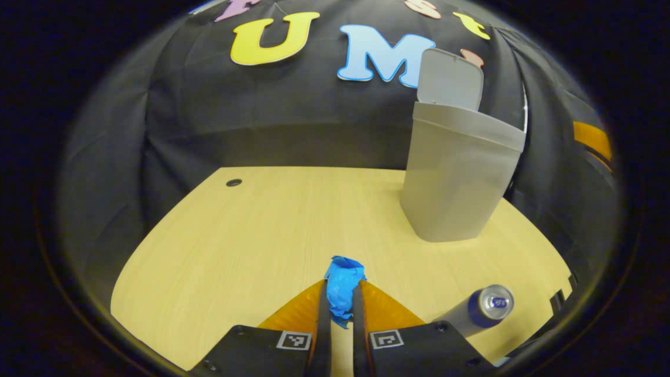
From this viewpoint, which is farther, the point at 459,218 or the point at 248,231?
the point at 248,231

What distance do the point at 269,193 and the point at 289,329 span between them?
51.4cm

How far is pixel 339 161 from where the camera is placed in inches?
28.31

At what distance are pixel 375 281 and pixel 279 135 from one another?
602 millimetres

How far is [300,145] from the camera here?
669mm

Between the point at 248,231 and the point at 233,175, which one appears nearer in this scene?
the point at 248,231

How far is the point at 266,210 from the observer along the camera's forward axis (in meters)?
0.465

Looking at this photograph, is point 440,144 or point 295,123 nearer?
point 440,144

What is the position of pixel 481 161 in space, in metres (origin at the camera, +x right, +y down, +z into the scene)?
(0.236, -0.056, 0.233)

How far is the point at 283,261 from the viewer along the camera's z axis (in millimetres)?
314

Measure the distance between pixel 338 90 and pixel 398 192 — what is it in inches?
17.50

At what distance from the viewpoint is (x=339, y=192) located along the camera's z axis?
0.561m

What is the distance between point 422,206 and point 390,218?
4.28 inches

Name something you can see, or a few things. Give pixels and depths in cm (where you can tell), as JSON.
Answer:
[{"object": "grey bin", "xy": [456, 178], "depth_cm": 27.1}, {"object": "crumpled blue paper", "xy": [342, 283], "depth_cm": 11.8}, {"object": "blue pop can", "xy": [479, 309]}, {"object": "wooden desk", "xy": [245, 236], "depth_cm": 36.6}]

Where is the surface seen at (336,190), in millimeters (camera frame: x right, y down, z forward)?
(5, 7, 576)

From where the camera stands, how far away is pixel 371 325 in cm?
6.8

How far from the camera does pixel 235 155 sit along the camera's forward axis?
0.664 meters

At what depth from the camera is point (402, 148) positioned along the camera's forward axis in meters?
0.690
